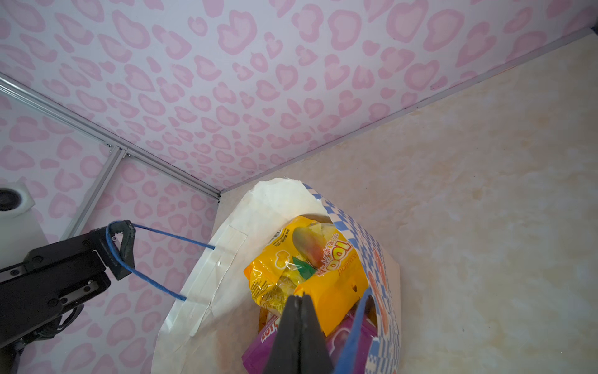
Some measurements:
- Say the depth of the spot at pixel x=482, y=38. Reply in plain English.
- The spot at pixel x=482, y=38 is at a depth of 0.426 m.
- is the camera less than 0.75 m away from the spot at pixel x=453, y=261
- Yes
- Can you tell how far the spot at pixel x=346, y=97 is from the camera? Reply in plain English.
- From the lens, the spot at pixel x=346, y=97 is about 0.558 m away.
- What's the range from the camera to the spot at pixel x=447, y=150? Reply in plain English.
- From the lens, the spot at pixel x=447, y=150 is about 0.445 m away.
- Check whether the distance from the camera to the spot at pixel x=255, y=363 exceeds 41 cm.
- No
